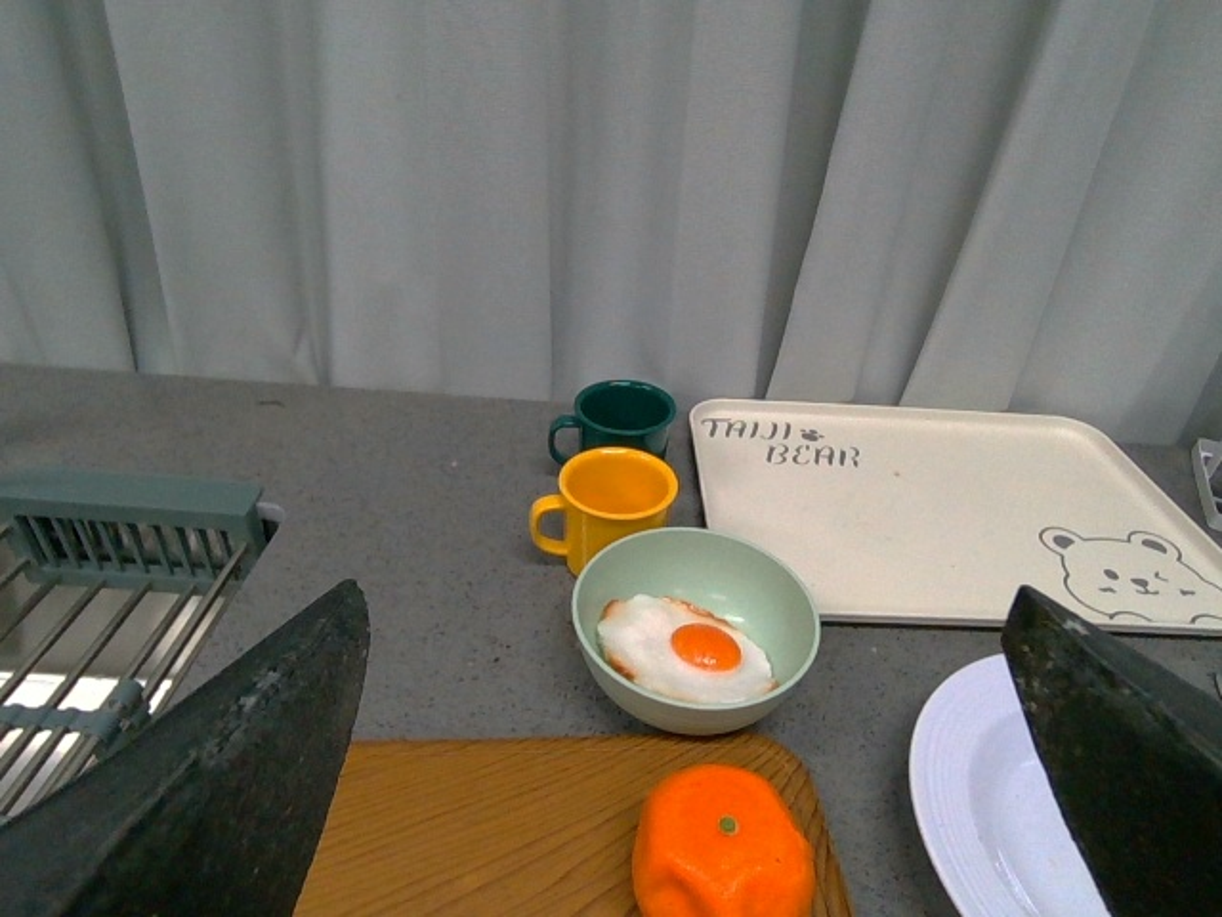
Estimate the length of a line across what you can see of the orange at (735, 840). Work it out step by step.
True span ≈ 6.8 cm
Edge pixels: (634, 840), (806, 840)
Apparent span = 806 - 634 = 172 px
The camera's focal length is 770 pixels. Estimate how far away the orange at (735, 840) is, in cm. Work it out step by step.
Distance = focal length * true span / apparent span = 770 * 6.8 / 172 = 30.4 cm
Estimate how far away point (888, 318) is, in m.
0.661
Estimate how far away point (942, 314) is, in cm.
63.7
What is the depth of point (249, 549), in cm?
57.0
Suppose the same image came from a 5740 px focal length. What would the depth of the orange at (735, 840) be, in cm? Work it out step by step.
Distance = focal length * true span / apparent span = 5740 * 6.8 / 172 = 226.9 cm
